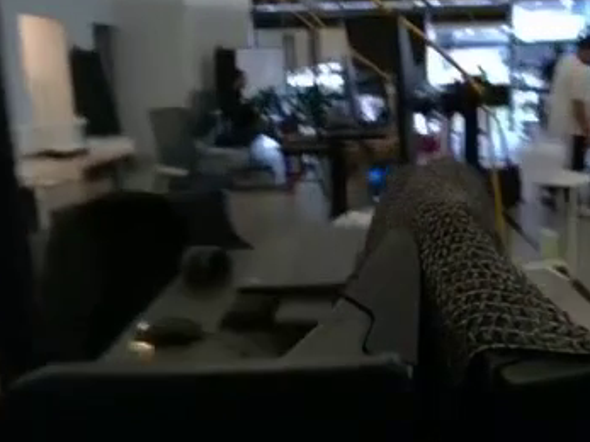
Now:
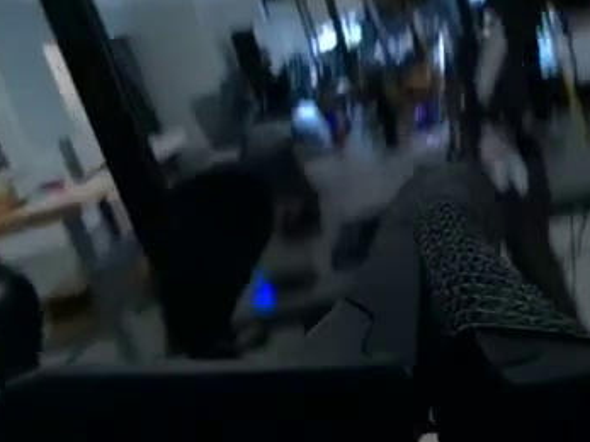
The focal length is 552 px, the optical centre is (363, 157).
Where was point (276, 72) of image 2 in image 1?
[247, 97]
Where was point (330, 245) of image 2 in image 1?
[227, 305]
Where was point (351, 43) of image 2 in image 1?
[325, 90]
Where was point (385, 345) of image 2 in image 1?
on the gripper
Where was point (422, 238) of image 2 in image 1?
on the gripper
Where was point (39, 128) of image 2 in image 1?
out of view
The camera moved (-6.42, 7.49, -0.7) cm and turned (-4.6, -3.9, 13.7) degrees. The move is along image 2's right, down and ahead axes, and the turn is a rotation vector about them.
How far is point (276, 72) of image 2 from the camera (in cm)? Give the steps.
Same point in image 1: (247, 97)
Lens distortion: small
With the camera's turn undone = (247, 97) rotated by (4.6, 3.9, -13.7) degrees = (268, 78)
Parallax in x = 268 - 276 = -8 px, too small to triangulate
Depth ≈ 482.9 cm
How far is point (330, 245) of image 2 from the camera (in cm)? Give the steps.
Same point in image 1: (227, 305)
Lens distortion: small
With the camera's turn undone = (227, 305) rotated by (4.6, 3.9, -13.7) degrees = (300, 280)
Parallax in y = 280 - 245 = 35 px
Pixels from centre = 280 - 157 = 123 px
Depth = (focal length × move down - pixels from centre × move ahead) / parallax = (552 × 7.49 - 123 × (-0.7)) / 35 = (4134.48 - (-86.1)) / 35 = 4220.58 / 35 = 120.6 cm
